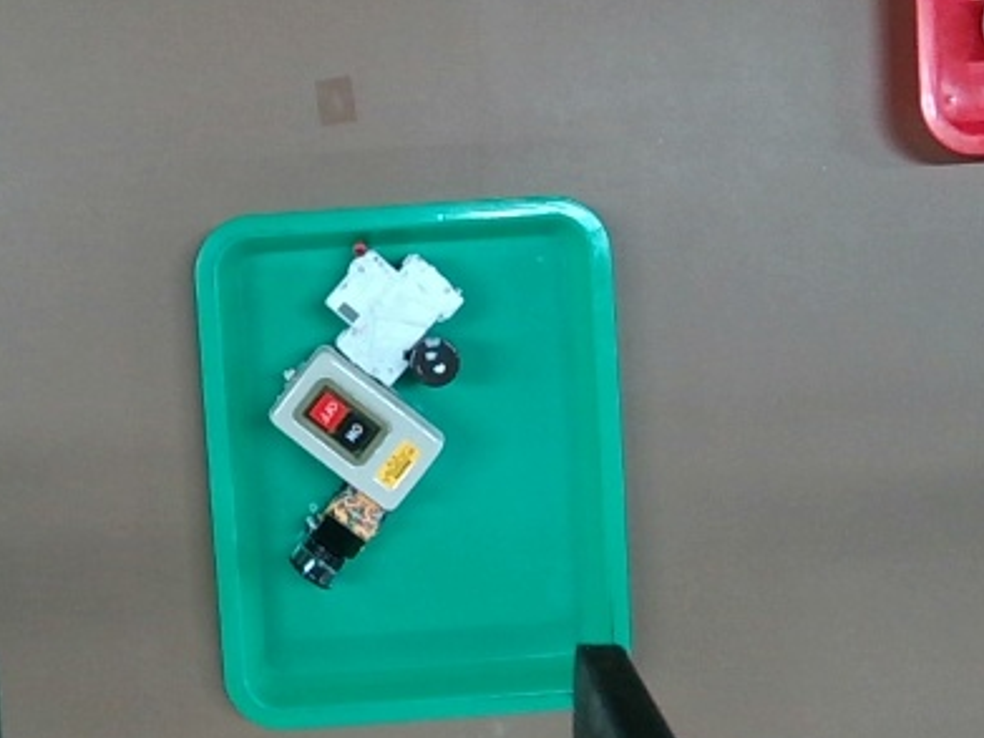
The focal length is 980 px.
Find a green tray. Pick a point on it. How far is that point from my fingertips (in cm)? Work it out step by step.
Where the fingertips would meet: pixel (291, 667), depth: about 16.4 cm
Green tray: pixel (499, 570), depth: about 65.0 cm
Forward = object depth - fingertip depth = 65.0 - 16.4 = 48.6 cm
Right of the fingertips: about 10.8 cm
Down from the fingertips: about 12.0 cm
Distance = sqrt(forward^2 + right^2 + down^2) = sqrt(48.6^2 + 10.8^2 + 12.0^2) = 51.2 cm
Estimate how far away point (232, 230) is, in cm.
61.1
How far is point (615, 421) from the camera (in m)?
0.624
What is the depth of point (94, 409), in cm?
64.5
